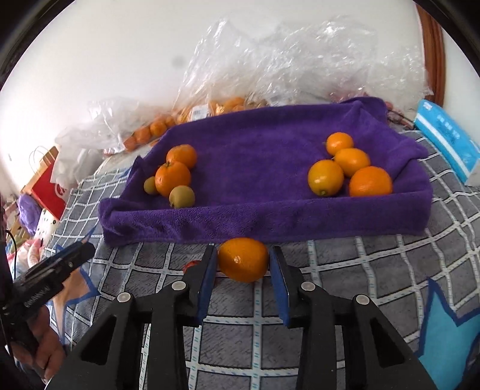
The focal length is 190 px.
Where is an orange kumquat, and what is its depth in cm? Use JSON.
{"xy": [243, 259], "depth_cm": 10.7}
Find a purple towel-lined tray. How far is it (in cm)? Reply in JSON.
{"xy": [264, 219], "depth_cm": 13.1}
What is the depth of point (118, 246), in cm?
17.6
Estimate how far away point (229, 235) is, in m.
0.144
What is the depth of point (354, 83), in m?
0.222
